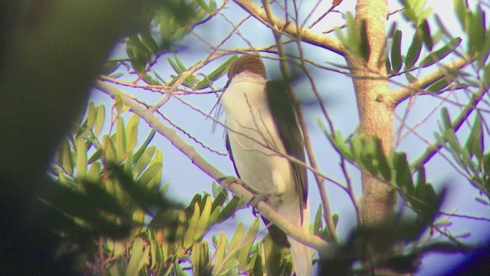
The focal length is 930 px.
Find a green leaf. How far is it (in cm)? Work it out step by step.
Position in the image: (247, 244)
Endpoints: (240, 267), (256, 218)
Span in pixels = √((256 - 240)² + (267 - 218)²) = 52 px
Real span ≈ 6.0 cm
Depth = focal length × real span / span in pixels = 930 × 6.0 / 52 = 107.3 cm
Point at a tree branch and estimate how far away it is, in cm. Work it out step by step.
Position in the image: (213, 171)
Endpoints: (98, 81), (325, 249)
Span in pixels = √((325 - 98)² + (249 - 81)²) = 282 px
Real span ≈ 30.5 cm
Depth = focal length × real span / span in pixels = 930 × 30.5 / 282 = 100.6 cm
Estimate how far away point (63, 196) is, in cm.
54.4
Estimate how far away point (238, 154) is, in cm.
131.5
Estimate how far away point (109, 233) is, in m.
0.56
